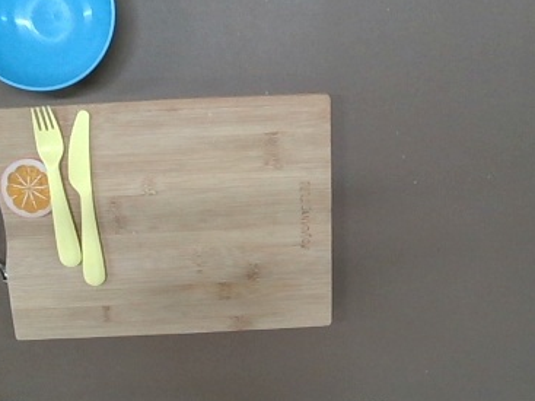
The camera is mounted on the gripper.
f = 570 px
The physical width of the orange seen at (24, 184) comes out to 4.6cm.
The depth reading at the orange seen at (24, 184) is 54.3cm.
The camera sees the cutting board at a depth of 55.2cm.
